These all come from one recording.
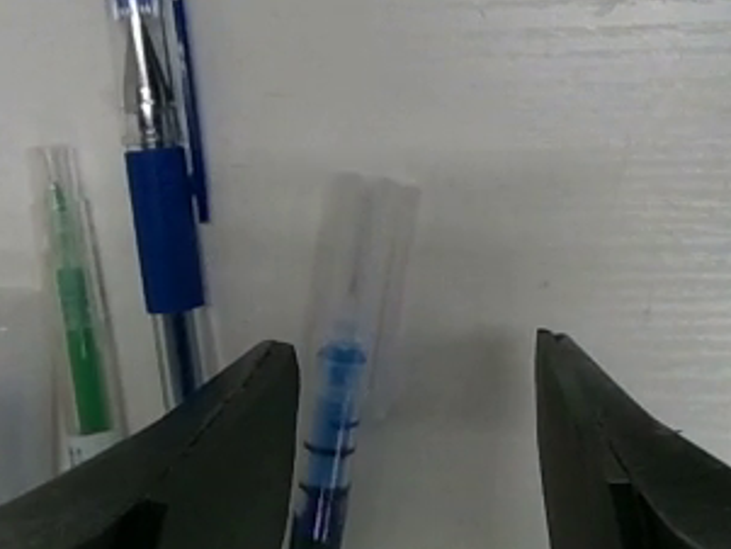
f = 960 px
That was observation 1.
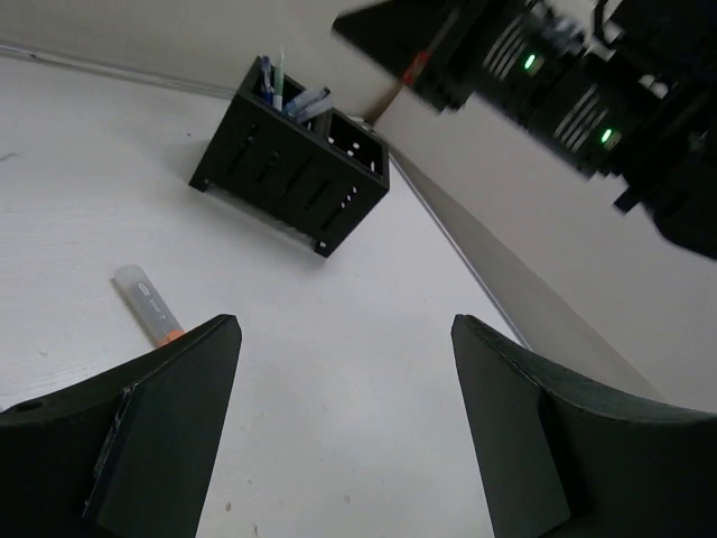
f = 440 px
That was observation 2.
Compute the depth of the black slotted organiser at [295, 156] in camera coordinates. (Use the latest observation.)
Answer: 18.5 in
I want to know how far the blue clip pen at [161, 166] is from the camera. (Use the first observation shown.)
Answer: 6.8 in
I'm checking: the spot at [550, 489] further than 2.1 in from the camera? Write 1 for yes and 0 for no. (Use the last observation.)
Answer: 1
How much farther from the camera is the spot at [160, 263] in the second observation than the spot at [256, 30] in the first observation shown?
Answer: 9.2 in
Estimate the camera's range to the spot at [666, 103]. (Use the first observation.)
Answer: 6.4 in
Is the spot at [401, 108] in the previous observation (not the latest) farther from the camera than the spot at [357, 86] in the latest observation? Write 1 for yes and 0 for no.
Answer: 0
